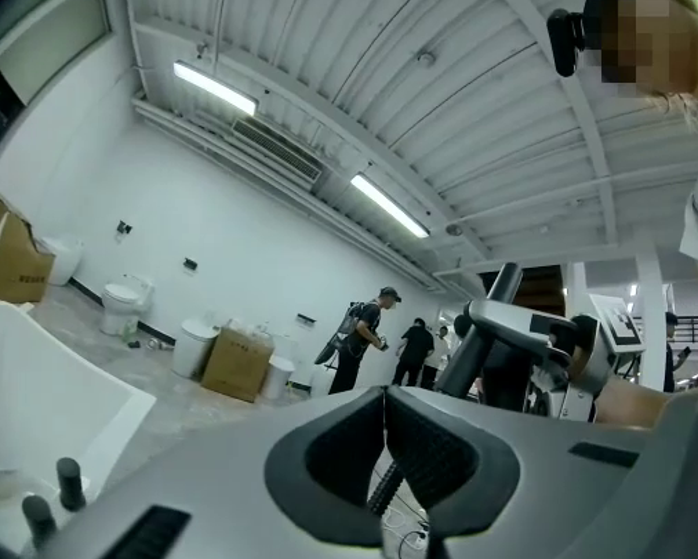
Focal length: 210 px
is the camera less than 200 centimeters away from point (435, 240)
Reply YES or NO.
NO
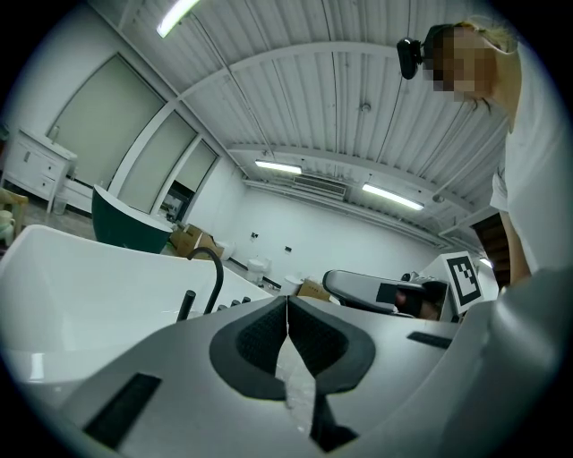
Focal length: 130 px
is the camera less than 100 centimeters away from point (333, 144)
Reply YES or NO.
NO
